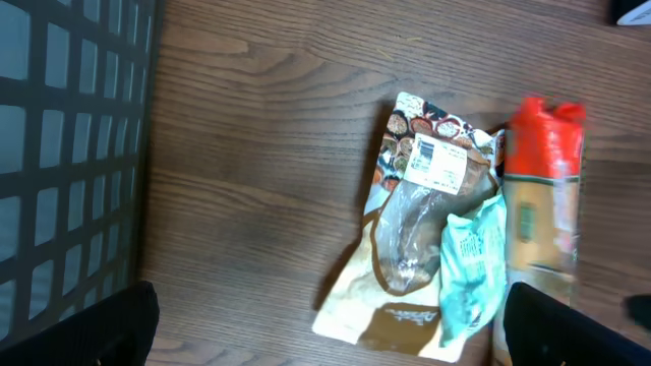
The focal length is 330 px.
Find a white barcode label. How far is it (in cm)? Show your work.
Position in the image: (437, 159)
Opposite edges: (430, 187), (443, 143)
Size in pixels = sqrt((443 - 430)^2 + (187 - 143)^2) = 46 px
True size ≈ 3.9 cm
Distance from the camera = focal length * true size / size in pixels = 330 * 3.9 / 46 = 28.0 cm
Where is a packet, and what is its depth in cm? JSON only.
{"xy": [545, 131], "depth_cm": 25.7}
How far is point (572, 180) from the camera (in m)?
0.261
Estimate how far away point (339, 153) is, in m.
0.299
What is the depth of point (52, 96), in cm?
15.0
